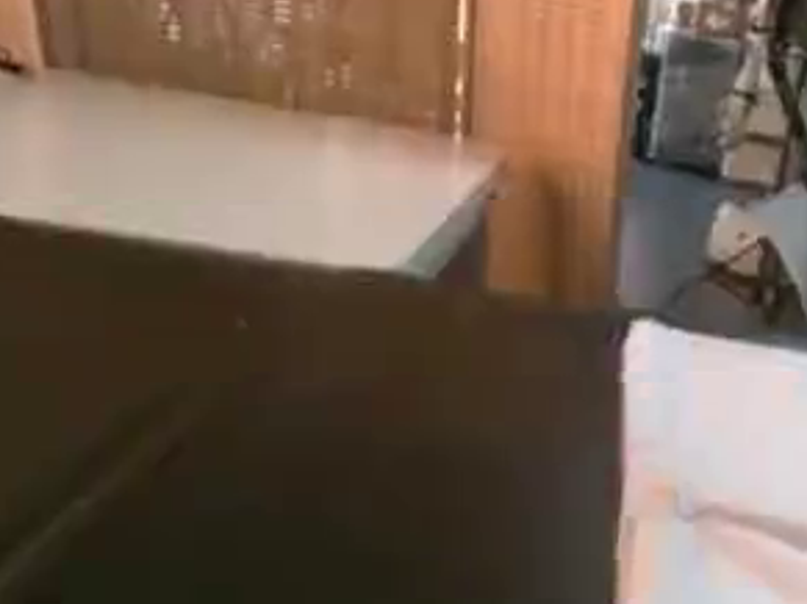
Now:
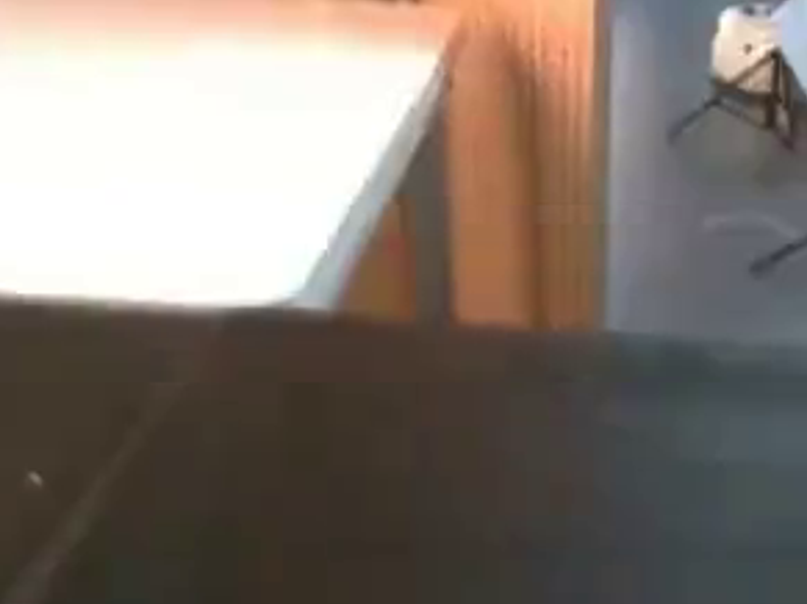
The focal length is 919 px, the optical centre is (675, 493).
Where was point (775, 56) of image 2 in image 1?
[764, 243]
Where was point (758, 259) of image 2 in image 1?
hidden
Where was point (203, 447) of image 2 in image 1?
[338, 332]
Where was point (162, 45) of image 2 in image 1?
[275, 144]
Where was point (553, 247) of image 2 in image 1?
hidden
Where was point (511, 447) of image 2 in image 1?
[547, 354]
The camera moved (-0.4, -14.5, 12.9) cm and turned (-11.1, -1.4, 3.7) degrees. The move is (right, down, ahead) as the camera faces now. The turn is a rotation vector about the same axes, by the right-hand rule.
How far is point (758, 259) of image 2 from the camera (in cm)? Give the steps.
In image 1: hidden, so can't triangulate
Depth ~ 253.3 cm
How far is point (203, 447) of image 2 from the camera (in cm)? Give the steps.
In image 1: (338, 332)
Lens distortion: small
With the camera's turn undone = (338, 332) rotated by (11.1, 1.4, -3.7) degrees = (330, 165)
Disparity in y = 165 - 447 = -282 px
Pixels from centre = 165 - 493 = -328 px
Depth = (focal length * move down - pixels from centre * move ahead) / disparity = (919 * (-14.5) - (-328) * 12.9) / (-282) = (-13325.5 - (-4231.2)) / (-282) = -9094.3 / (-282) = 32.2 cm
